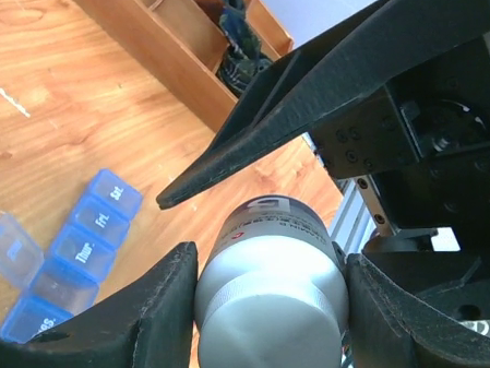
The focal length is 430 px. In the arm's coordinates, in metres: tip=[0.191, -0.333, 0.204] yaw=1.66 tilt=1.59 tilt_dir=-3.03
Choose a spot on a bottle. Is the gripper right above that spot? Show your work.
Bottle: at (271, 294)
Spot straight below the gripper: (279, 258)
Gap right in the picture ~ -0.022 m
Gap up in the picture ~ -0.031 m
Picture right, in the arm's axes = (cos(yaw), sin(yaw)) = (cos(1.66), sin(1.66)) = (-0.089, 0.996)
Picture up, in the arm's axes = (-sin(yaw), cos(yaw)) = (-0.996, -0.089)
Move = gap right * picture right + gap up * picture up = -0.022 * (-0.089, 0.996) + (-0.031) * (-0.996, -0.089) = (0.033, -0.019) m
Target = tip + move = (0.191, -0.333) + (0.033, -0.019) = (0.224, -0.352) m
Length of the move = sqrt(0.033**2 + (-0.019)**2) = 0.038 m
Lined up (within 0.02 m)? 0.038 >= 0.02, so no
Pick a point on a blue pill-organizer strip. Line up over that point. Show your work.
Blue pill-organizer strip: at (60, 289)
Spot straight below the gripper: (279, 258)
Gap right in the picture ~ -0.013 m
Gap up in the picture ~ 0.051 m (as if seen from straight overhead; perspective puts the point's pixel below the landing spot)
Picture right, in the arm's axes = (cos(yaw), sin(yaw)) = (cos(1.66), sin(1.66)) = (-0.089, 0.996)
Picture up, in the arm's axes = (-sin(yaw), cos(yaw)) = (-0.996, -0.089)
Move = gap right * picture right + gap up * picture up = -0.013 * (-0.089, 0.996) + 0.051 * (-0.996, -0.089) = (-0.050, -0.017) m
Target = tip + move = (0.191, -0.333) + (-0.050, -0.017) = (0.141, -0.350) m
Length of the move = sqrt((-0.050)**2 + (-0.017)**2) = 0.053 m
Lined up to begin with (within 0.02 m)? 0.053 >= 0.02, so no
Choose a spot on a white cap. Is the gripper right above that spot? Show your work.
White cap: at (269, 352)
Spot straight below the gripper: (279, 258)
Gap right in the picture ~ -0.013 m
Gap up in the picture ~ -0.040 m
Picture right, in the arm's axes = (cos(yaw), sin(yaw)) = (cos(1.66), sin(1.66)) = (-0.089, 0.996)
Picture up, in the arm's axes = (-sin(yaw), cos(yaw)) = (-0.996, -0.089)
Move = gap right * picture right + gap up * picture up = -0.013 * (-0.089, 0.996) + (-0.040) * (-0.996, -0.089) = (0.041, -0.009) m
Target = tip + move = (0.191, -0.333) + (0.041, -0.009) = (0.232, -0.342) m
Length of the move = sqrt(0.041**2 + (-0.009)**2) = 0.042 m
Lined up (within 0.02 m)? 0.042 >= 0.02, so no
